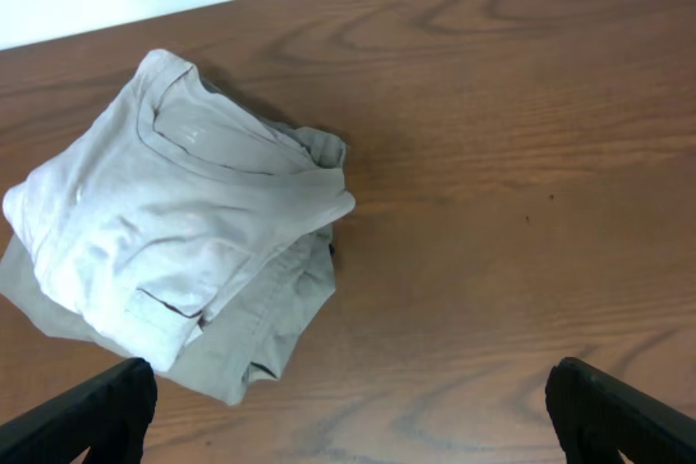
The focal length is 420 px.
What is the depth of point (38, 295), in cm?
35.5
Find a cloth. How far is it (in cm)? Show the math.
Location: (157, 217)
Edges: (88, 324), (249, 113)
Size in pixels = sqrt((249 - 88)^2 + (324 - 113)^2) = 265 px
True size ≈ 20.4 cm
Distance = focal length * true size / size in pixels = 420 * 20.4 / 265 = 32.3 cm
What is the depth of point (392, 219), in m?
0.474
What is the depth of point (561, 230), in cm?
45.8
